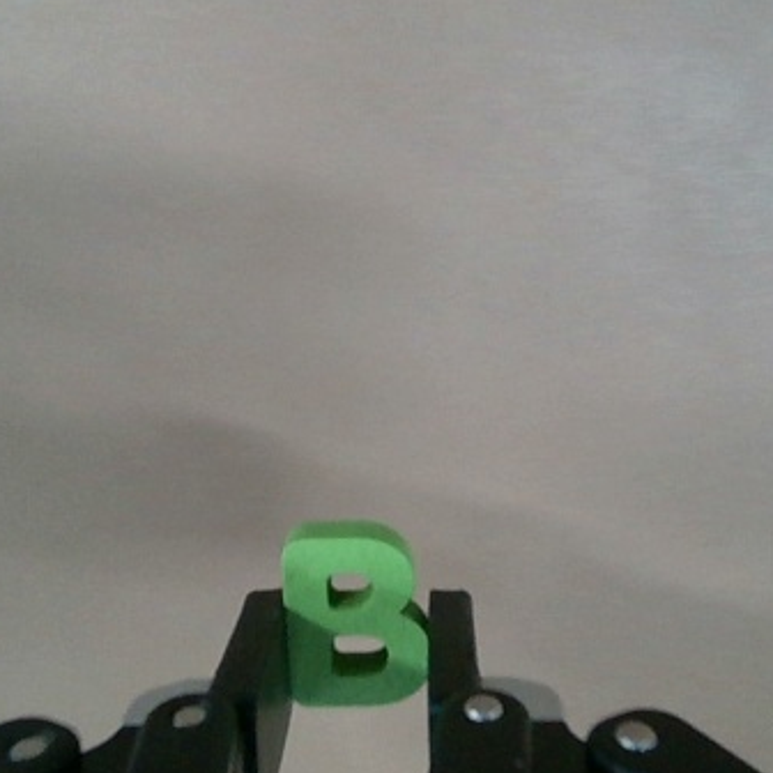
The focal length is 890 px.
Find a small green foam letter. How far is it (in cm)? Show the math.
Pixel: (357, 624)
Edge pixels: (355, 523), (355, 705)
Size in the image = 705 - 523 = 182 px
Physical size: about 3.1 cm
Distance from the camera = focal length * physical size / size in the image = 890 * 3.1 / 182 = 15.2 cm
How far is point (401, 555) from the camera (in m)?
0.146
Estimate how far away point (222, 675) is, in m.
0.128
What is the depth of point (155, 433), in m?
0.221
